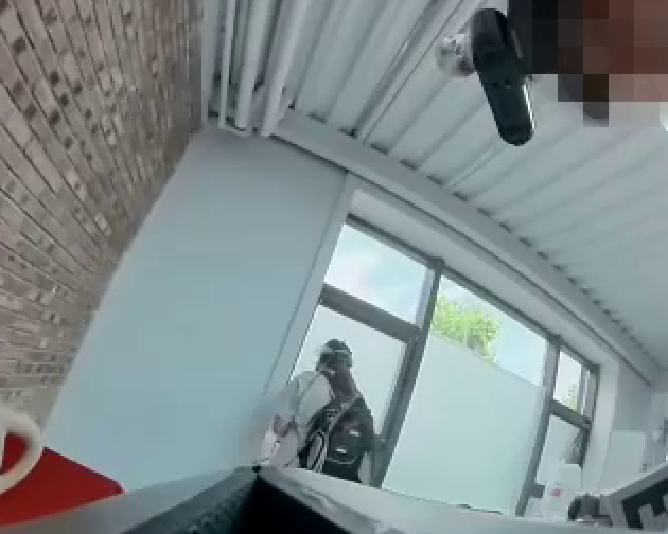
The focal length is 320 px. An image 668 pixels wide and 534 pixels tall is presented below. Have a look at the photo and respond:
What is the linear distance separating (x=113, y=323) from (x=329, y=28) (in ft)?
6.51

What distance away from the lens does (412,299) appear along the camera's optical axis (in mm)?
2545

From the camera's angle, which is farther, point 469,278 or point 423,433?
point 469,278

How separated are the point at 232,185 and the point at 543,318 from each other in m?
3.03

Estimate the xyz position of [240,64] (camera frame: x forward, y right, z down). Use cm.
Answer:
(158.1, -44.9, -111.8)

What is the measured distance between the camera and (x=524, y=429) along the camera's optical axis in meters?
2.71

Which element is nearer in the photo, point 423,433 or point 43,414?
point 43,414

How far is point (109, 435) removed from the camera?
4.023 ft

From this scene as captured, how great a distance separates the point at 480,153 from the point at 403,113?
56.4 centimetres

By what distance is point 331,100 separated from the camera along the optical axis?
2064 millimetres

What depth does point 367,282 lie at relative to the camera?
242.0cm

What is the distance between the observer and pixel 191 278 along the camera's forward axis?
1.66 m

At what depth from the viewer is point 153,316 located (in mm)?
1513

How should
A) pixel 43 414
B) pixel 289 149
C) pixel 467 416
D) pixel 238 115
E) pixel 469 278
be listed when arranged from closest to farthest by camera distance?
pixel 43 414, pixel 238 115, pixel 289 149, pixel 467 416, pixel 469 278

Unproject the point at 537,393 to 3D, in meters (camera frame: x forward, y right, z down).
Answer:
(2.898, 2.049, 1.148)

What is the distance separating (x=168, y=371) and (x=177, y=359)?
3.27 inches

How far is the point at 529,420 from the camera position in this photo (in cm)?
276.1

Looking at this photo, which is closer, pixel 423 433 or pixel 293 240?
pixel 293 240

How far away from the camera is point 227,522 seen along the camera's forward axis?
73 millimetres

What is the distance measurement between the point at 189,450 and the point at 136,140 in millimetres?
1560

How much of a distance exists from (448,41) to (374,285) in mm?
1626

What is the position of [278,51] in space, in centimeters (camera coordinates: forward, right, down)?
(139.1, -21.1, -102.2)

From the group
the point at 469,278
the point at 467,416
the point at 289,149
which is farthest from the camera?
the point at 469,278
